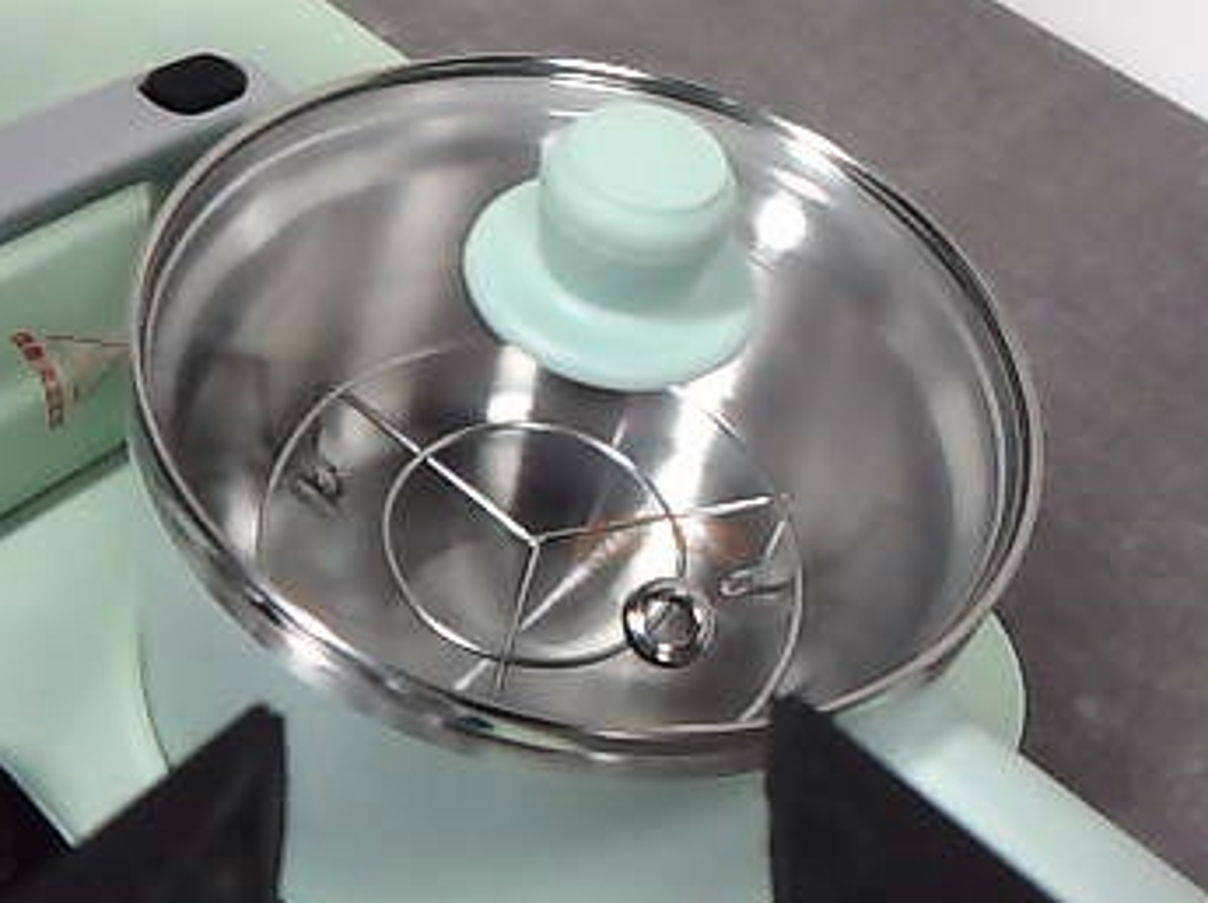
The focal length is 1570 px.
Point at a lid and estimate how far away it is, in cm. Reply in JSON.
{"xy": [505, 547], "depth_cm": 32.0}
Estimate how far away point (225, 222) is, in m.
0.285
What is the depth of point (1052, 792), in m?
0.255
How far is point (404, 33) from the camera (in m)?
0.575
